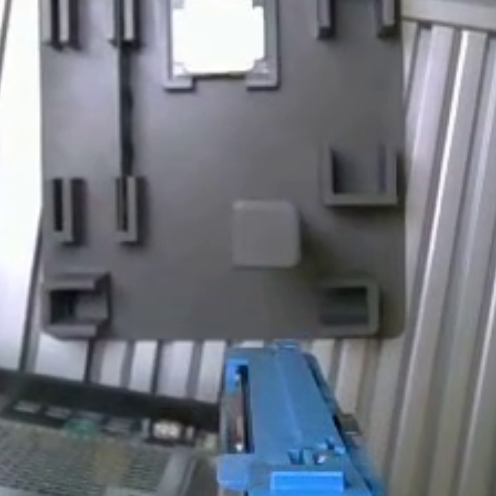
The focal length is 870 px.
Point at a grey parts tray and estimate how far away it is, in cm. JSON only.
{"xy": [224, 96], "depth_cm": 49.6}
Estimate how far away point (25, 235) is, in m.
0.511
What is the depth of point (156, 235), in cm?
50.2
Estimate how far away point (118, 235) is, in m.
0.481
